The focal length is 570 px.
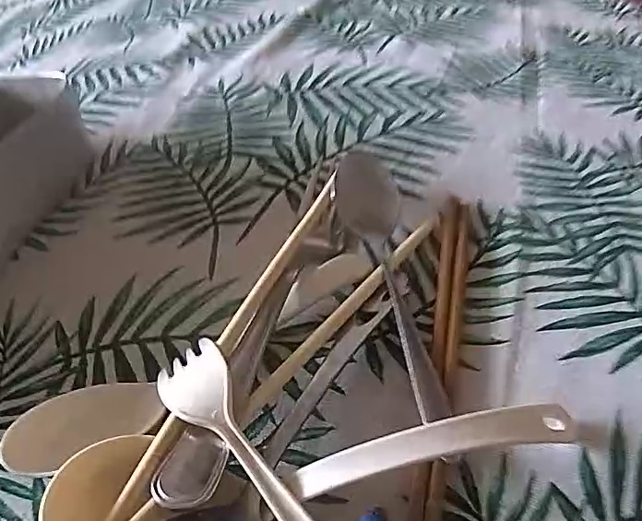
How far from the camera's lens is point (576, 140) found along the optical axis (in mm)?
304

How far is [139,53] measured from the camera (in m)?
0.427

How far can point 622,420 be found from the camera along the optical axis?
179mm

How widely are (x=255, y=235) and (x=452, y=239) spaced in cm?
8.6

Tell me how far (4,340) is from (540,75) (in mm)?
364

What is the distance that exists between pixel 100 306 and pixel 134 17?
0.388 meters

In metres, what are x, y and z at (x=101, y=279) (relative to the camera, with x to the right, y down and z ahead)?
(-0.098, 0.006, 0.243)

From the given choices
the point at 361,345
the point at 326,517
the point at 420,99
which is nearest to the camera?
the point at 326,517

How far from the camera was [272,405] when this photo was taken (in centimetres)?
19.2

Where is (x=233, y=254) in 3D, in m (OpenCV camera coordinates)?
(-0.038, -0.003, 0.248)

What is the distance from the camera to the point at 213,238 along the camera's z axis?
25.6 centimetres

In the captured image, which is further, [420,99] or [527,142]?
[420,99]

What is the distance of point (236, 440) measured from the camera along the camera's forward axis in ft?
0.523

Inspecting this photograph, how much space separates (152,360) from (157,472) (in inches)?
2.39

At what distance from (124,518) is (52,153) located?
204 millimetres

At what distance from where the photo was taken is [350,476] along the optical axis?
0.150m

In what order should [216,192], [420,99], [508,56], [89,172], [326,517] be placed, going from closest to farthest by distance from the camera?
[326,517] < [216,192] < [89,172] < [420,99] < [508,56]

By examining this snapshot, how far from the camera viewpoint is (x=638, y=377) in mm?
191

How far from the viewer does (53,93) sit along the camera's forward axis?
0.938 feet

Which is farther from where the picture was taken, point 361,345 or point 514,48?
point 514,48

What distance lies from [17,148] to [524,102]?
28.9 centimetres

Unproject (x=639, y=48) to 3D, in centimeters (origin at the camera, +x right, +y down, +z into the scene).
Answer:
(27.4, -20.1, 42.0)

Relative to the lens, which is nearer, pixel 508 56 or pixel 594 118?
pixel 594 118
